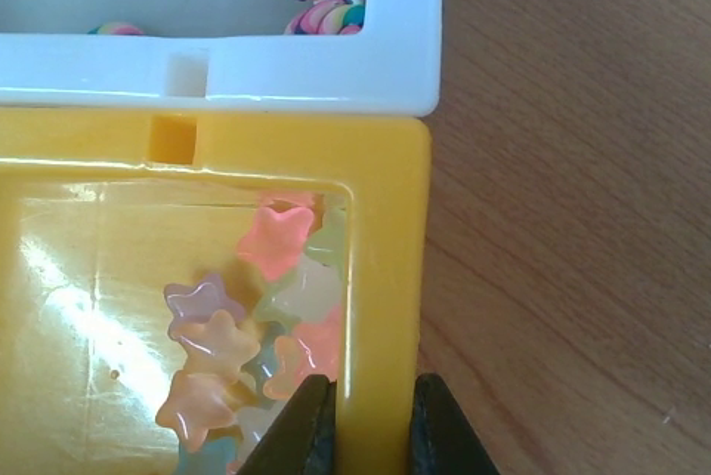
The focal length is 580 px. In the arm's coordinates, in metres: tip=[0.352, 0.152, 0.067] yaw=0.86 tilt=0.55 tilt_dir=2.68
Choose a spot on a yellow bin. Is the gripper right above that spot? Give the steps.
Yellow bin: pixel (31, 210)
Going straight down, the gripper lands at: (375, 407)
Offset right in the picture ≈ -0.106 m
Offset up in the picture ≈ 0.036 m
Picture right, in the arm's axes = (cos(yaw), sin(yaw)) = (cos(0.86), sin(0.86)) = (0.652, 0.758)
Picture up, in the arm's axes = (-sin(yaw), cos(yaw)) = (-0.758, 0.652)
Move = offset right × picture right + offset up × picture up = -0.106 × (0.652, 0.758) + 0.036 × (-0.758, 0.652) = (-0.096, -0.057) m
New position = tip + move = (0.352, 0.152) + (-0.096, -0.057) = (0.256, 0.095) m
Distance to move = √((-0.096)² + (-0.057)²) = 0.112 m
Lined up (within 0.02 m)? 0.112 ≥ 0.02, so no
